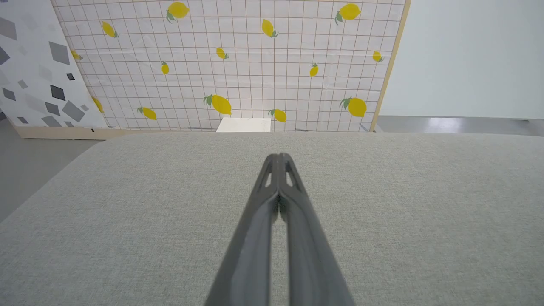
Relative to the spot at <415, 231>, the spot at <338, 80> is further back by 61.3 centimetres.
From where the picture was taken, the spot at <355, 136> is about 41.7 centimetres away.
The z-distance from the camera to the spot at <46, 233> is 23.6 centimetres.
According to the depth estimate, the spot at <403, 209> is 25.4 centimetres from the camera.
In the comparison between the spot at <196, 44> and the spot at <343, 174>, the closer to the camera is the spot at <343, 174>.
